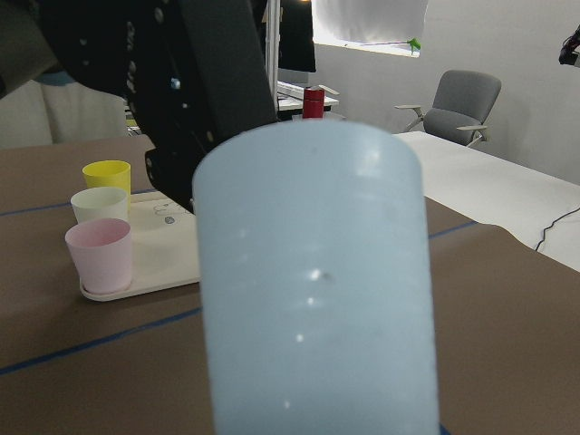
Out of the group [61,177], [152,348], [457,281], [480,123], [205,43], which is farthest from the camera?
[480,123]

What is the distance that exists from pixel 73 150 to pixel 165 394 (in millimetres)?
835

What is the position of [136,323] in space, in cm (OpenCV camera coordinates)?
(-18.7, 13.0, 50.6)

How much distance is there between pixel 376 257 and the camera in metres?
0.111

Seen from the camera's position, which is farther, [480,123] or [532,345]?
[480,123]

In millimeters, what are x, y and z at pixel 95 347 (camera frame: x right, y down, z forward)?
(-219, 148, 469)

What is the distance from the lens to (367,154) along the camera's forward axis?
0.116 metres

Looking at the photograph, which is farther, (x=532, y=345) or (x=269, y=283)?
(x=532, y=345)

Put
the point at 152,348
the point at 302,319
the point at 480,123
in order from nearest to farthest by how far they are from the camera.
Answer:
the point at 302,319 < the point at 152,348 < the point at 480,123

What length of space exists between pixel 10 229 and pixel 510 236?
85.0 cm

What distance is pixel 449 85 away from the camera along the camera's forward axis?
259.0 cm

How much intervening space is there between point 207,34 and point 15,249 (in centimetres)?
62.7

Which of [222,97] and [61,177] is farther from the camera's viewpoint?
[61,177]

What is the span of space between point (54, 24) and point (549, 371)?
0.548 meters

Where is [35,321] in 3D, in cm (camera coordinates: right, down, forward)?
(-30.7, 12.7, 50.3)

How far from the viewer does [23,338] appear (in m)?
0.476

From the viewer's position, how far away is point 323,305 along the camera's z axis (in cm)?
10.6

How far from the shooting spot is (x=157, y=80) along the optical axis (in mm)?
190

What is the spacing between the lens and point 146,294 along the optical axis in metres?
0.556

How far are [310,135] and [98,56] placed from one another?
148 mm

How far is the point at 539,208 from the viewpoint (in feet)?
3.598

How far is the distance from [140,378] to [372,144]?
0.410 meters

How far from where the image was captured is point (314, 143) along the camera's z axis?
0.113 metres
